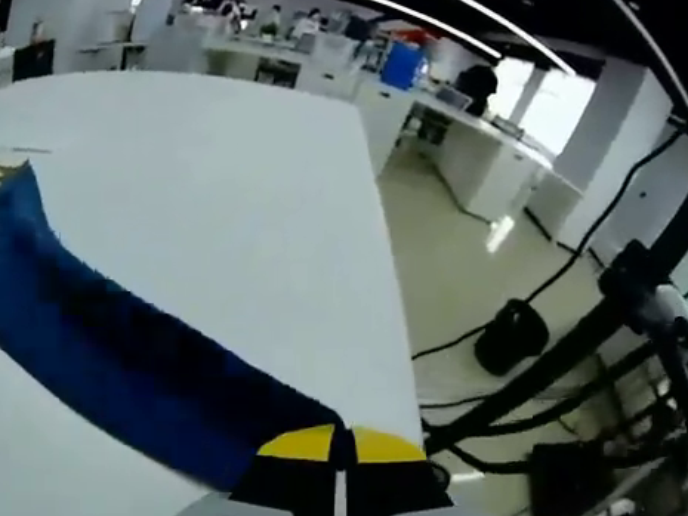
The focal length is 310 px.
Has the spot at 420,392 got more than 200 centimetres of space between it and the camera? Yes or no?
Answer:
No.
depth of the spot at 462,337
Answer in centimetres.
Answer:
141.0 centimetres.
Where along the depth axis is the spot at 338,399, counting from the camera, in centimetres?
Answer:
17.0 centimetres.
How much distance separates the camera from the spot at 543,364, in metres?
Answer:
0.289 metres.
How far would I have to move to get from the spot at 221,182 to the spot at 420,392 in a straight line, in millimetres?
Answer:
1088 millimetres.
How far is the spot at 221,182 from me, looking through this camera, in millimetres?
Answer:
313 millimetres.
